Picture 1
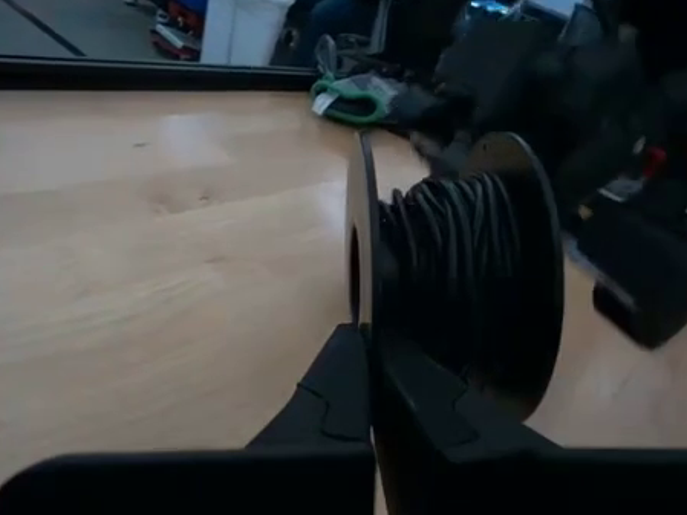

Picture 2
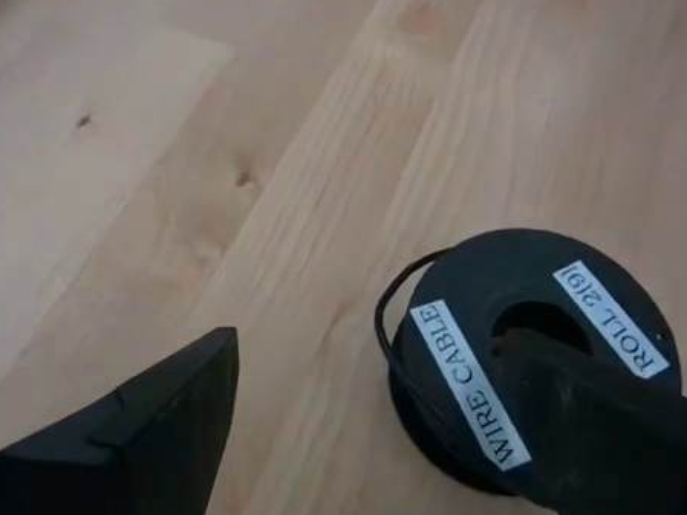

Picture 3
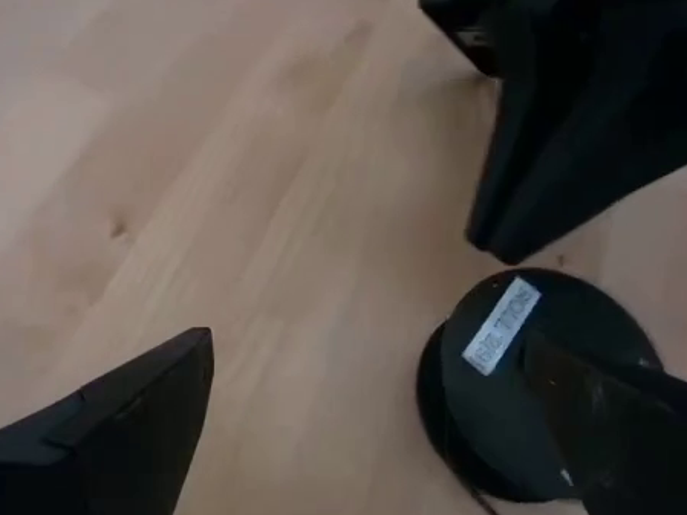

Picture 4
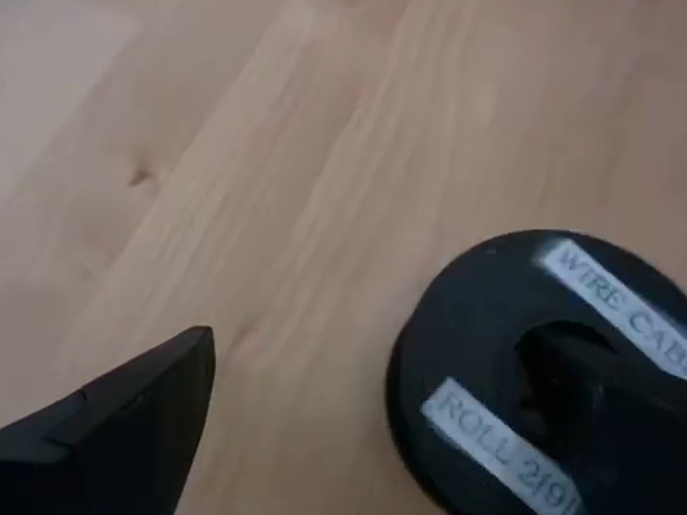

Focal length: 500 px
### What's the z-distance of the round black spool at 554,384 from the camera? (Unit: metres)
Its depth is about 0.096m.

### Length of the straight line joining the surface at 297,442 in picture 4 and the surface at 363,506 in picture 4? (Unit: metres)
approx 0.022m

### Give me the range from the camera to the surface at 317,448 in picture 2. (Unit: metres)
Estimated at 0.146m.

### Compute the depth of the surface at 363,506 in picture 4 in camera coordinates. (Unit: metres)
0.120m from the camera.

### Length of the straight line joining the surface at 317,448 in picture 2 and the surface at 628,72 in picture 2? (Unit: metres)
Estimated: 0.196m.

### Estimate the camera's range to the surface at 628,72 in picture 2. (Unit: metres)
Depth: 0.211m.

